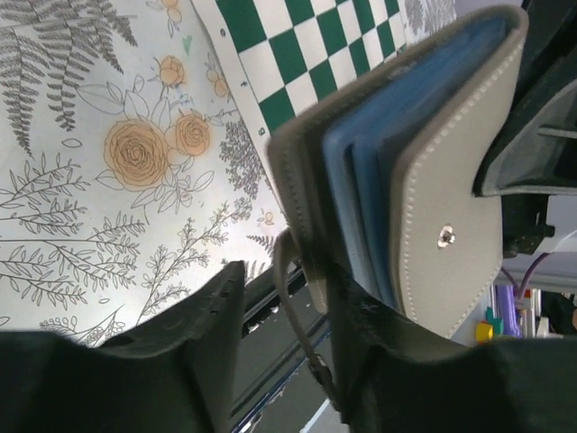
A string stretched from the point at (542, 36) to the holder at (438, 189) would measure 9 centimetres.
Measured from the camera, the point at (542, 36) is 15 centimetres away.
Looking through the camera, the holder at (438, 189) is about 11 centimetres away.
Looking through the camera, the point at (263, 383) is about 31 centimetres away.
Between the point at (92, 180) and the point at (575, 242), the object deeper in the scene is the point at (575, 242).
